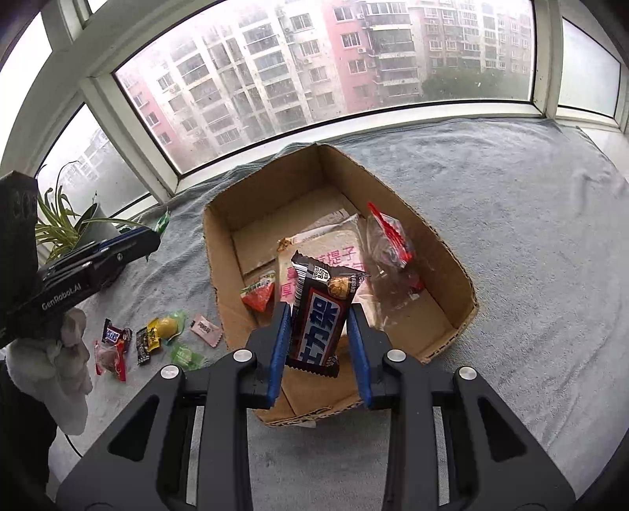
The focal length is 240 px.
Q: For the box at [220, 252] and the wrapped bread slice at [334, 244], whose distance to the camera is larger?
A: the box
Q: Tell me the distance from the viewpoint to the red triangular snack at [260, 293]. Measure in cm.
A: approx. 21.3 centimetres
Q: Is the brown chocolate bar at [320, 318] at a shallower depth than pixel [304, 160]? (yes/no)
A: yes
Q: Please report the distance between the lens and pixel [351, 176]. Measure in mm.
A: approx. 248 millimetres
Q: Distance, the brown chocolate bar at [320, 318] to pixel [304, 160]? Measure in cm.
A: approx. 22.3 centimetres
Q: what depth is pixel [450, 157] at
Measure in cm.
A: approx. 29.0 centimetres
